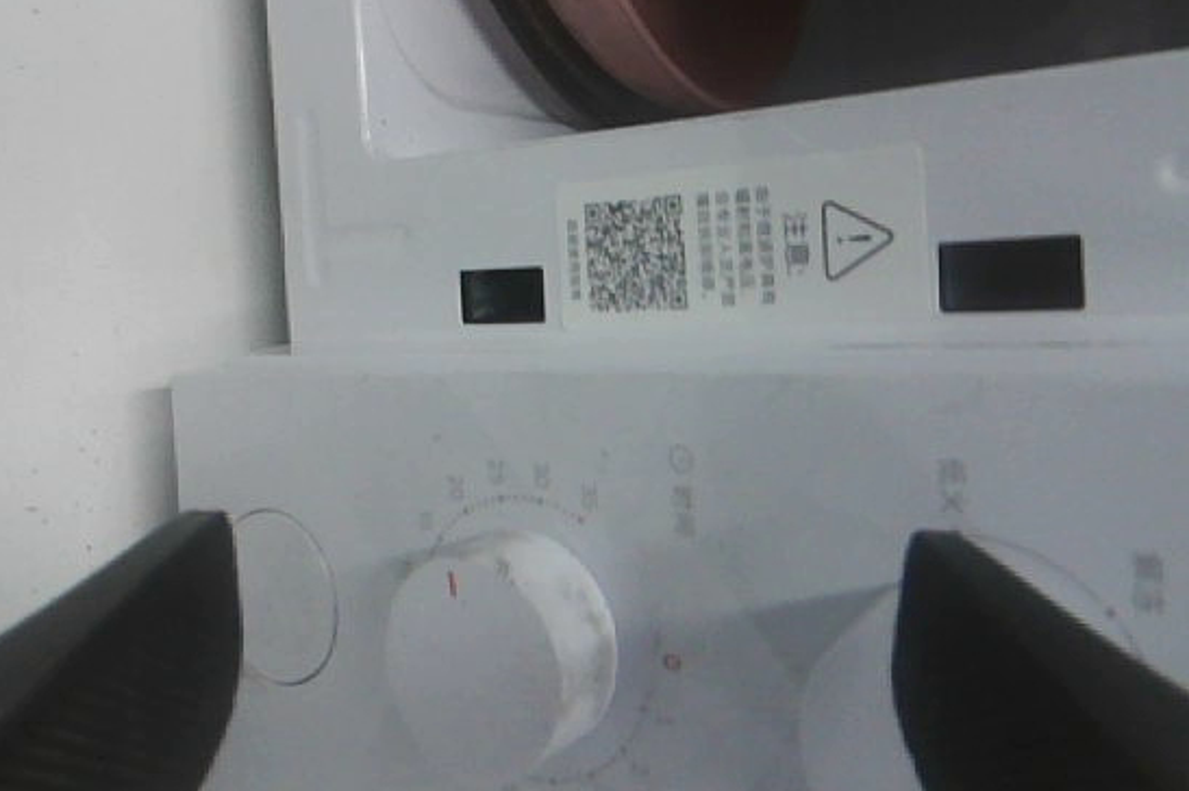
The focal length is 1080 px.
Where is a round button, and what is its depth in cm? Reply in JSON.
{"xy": [285, 598], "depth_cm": 22.5}
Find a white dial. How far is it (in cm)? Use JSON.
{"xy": [505, 661], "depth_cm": 17.5}
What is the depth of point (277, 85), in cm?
26.6
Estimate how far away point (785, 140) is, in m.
0.197
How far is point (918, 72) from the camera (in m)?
0.466
